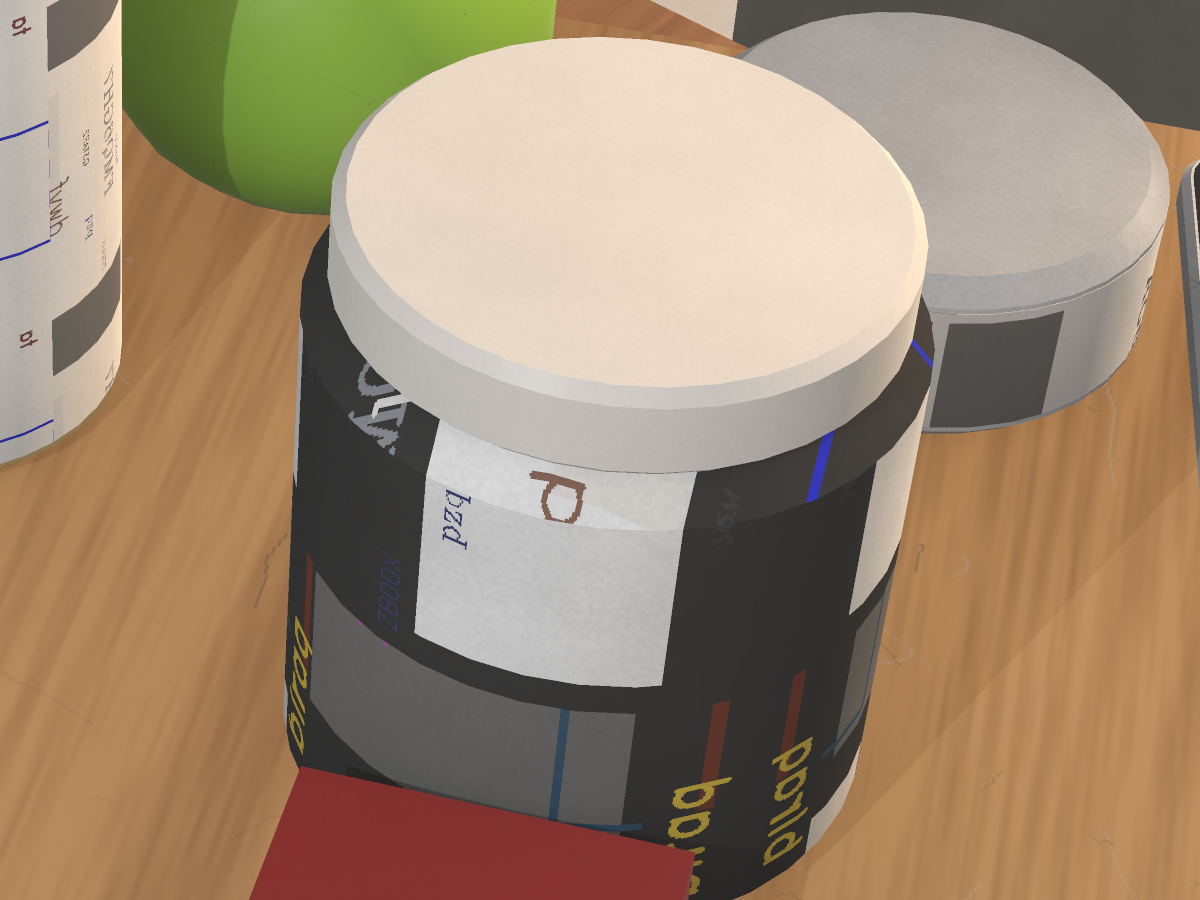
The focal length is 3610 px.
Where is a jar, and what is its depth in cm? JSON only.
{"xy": [606, 448], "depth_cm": 46.9}
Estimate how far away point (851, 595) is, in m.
0.50
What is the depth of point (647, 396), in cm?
46.5
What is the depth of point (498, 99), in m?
0.51
